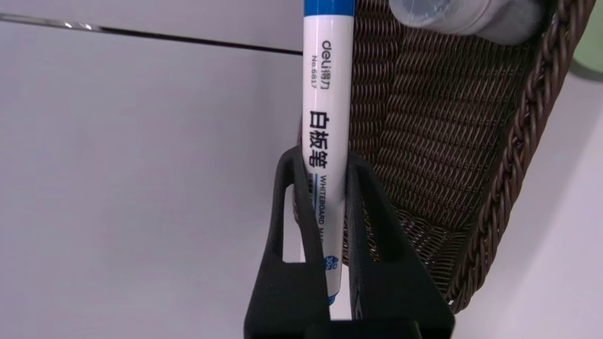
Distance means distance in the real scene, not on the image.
Distance, the spot at pixel column 551, row 327 to the spot at pixel column 185, row 61?

0.377 meters

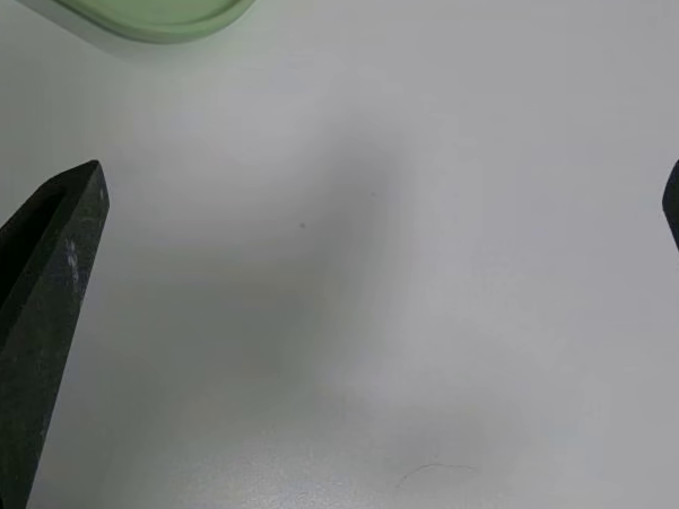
Distance, the spot at pixel column 385, row 141 to the spot at pixel column 627, row 446?

0.127 meters

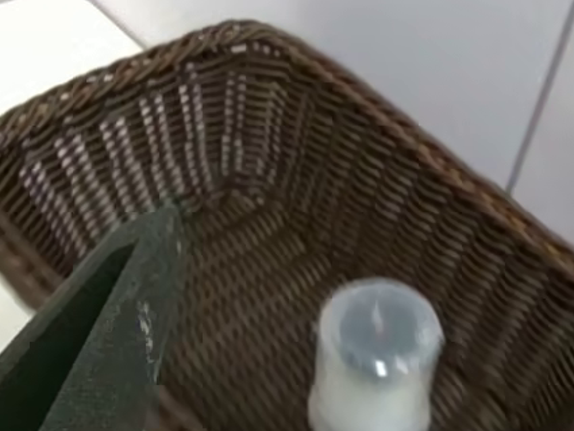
Distance, the spot at pixel column 484, row 401 to the spot at pixel column 232, row 308?

0.141 meters

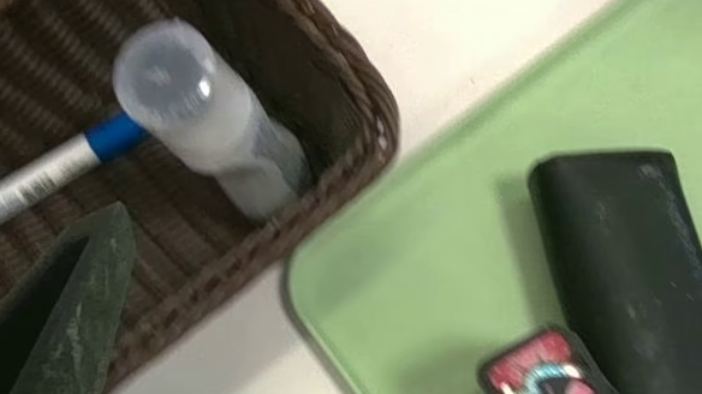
Distance, the spot at pixel column 648, row 279 to the spot at pixel column 147, row 377?

0.265 meters

